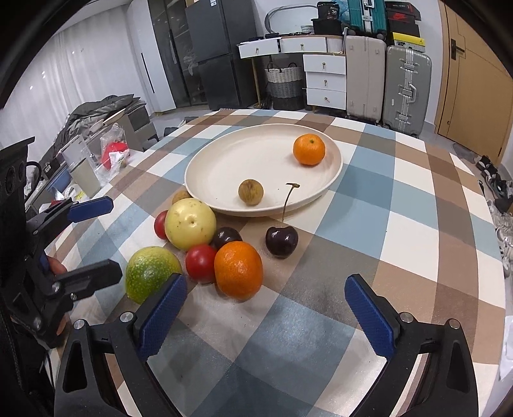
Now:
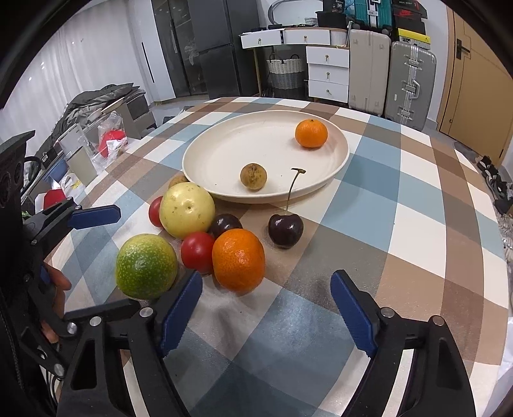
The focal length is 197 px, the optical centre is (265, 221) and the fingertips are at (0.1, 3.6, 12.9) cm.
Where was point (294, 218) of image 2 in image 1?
[289, 230]
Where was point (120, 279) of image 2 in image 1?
[129, 288]
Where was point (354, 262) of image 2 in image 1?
[348, 269]
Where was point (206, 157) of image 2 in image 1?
[207, 172]
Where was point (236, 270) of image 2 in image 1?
[235, 279]
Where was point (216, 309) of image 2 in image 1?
[218, 315]
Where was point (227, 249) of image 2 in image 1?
[227, 260]
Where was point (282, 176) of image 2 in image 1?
[278, 189]
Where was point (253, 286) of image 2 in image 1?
[252, 294]
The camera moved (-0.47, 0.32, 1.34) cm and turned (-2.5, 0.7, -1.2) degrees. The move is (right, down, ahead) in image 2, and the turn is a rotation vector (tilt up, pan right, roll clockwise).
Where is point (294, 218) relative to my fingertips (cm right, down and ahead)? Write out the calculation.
Same point in image 1: (289, 230)
Lens distortion: small
Without the rotation = (289, 230) rotated by (2.5, -0.7, 1.2) degrees = (286, 222)
Parallax in x = 286 - 294 = -8 px, too small to triangulate
Depth ~ 16.2 cm
Right of the camera = (x - centre x) * depth / focal length = (294 - 265) * 16.2 / 197 = 2.4 cm
Down from the camera = (y - centre y) * depth / focal length = (218 - 221) * 16.2 / 197 = -0.2 cm
Offset = (right, down, depth) - fingertips = (2.4, -0.2, 16.2) - (0.1, 3.6, 12.9) = (2.3, -3.8, 3.3) cm
Would the fingertips close on that exact spot? no
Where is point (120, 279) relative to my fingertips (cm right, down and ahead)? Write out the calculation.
Same point in image 1: (129, 288)
Lens distortion: too large to triangulate
Depth ~ 11.5 cm
Right of the camera ~ -11.1 cm
Down from the camera ~ 4.4 cm
Offset = (right, down, depth) - fingertips = (-11.1, 4.4, 11.5) - (0.1, 3.6, 12.9) = (-11.2, 0.8, -1.4) cm
Would the fingertips close on that exact spot? no
